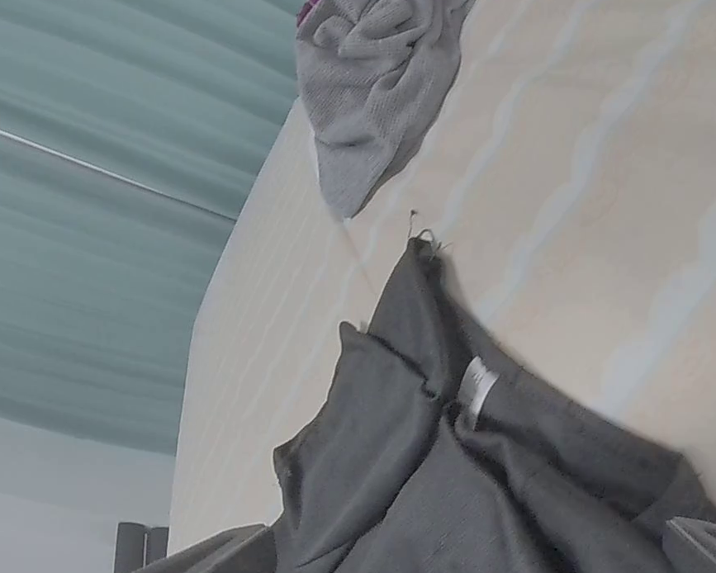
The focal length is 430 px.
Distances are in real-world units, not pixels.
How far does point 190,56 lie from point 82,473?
2157mm

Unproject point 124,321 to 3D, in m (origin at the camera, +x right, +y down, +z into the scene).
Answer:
(-1.096, 0.146, 1.935)

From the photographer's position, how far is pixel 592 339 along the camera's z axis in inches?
5.35

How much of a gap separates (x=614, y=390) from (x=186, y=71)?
1.649 metres

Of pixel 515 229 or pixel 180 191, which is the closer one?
pixel 515 229

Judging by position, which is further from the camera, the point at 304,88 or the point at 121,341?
the point at 121,341

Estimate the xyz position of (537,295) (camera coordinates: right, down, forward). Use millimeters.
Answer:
(74, 3, 167)

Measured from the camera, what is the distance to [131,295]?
6.121ft

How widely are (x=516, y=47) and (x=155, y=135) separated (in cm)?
156.8

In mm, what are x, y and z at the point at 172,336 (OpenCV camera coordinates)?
(-898, 225, 2030)

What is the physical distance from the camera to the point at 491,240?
0.676 ft

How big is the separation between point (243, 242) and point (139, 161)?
807mm

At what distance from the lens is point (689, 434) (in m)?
0.093

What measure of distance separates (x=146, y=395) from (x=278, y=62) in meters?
1.754

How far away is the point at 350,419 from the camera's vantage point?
0.254 metres

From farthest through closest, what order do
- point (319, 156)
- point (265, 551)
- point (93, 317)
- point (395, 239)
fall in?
point (93, 317), point (319, 156), point (395, 239), point (265, 551)

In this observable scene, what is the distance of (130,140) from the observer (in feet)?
4.936

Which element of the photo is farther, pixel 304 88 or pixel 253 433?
pixel 253 433

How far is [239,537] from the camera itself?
8.3 centimetres

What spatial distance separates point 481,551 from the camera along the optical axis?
0.128 m

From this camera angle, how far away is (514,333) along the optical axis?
0.173 meters

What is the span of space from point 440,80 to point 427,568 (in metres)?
0.315

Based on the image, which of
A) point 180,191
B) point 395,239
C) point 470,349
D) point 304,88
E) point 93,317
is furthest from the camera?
point 93,317
